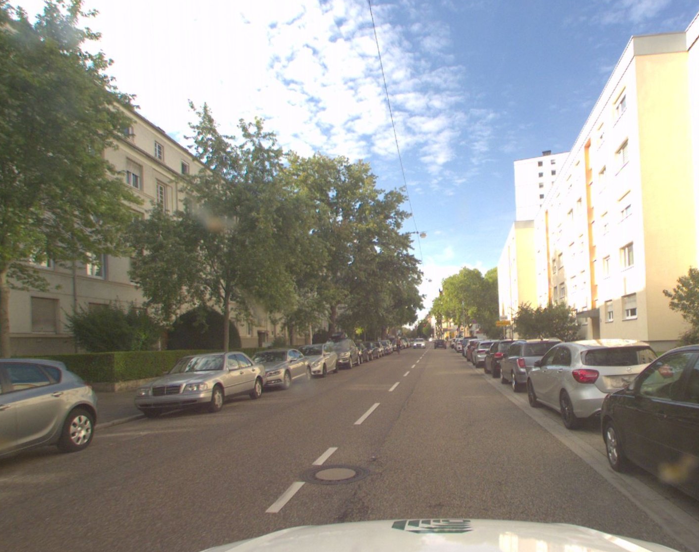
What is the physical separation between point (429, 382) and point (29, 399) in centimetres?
1215

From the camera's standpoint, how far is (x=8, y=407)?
265 inches

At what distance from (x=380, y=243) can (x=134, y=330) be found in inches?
1112

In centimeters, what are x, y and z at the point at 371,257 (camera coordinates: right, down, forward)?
(269, -177, 5203)

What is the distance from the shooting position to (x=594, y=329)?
105 feet

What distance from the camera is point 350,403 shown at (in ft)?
37.8

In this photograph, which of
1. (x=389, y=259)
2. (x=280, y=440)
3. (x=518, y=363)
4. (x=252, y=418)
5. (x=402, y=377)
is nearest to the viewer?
(x=280, y=440)

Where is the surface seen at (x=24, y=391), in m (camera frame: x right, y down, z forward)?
(-4.32, 1.59, 7.16)

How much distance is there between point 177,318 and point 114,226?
15.2m

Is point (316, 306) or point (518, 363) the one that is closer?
point (518, 363)

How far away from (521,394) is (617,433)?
792 centimetres

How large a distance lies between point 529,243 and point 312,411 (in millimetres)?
54781

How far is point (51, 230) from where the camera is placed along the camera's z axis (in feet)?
50.4

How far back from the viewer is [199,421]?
9795mm

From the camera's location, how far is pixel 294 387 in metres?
17.2

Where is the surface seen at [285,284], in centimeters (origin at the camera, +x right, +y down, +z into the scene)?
(-291, 49, 2433)

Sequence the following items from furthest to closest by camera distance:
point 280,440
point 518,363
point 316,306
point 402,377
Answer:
point 316,306
point 402,377
point 518,363
point 280,440

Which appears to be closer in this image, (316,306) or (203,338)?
(203,338)

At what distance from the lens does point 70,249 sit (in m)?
15.2

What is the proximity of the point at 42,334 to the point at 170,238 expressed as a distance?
7.94m

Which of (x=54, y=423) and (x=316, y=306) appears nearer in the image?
(x=54, y=423)

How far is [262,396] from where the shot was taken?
14.6 m

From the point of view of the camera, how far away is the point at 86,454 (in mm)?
7168
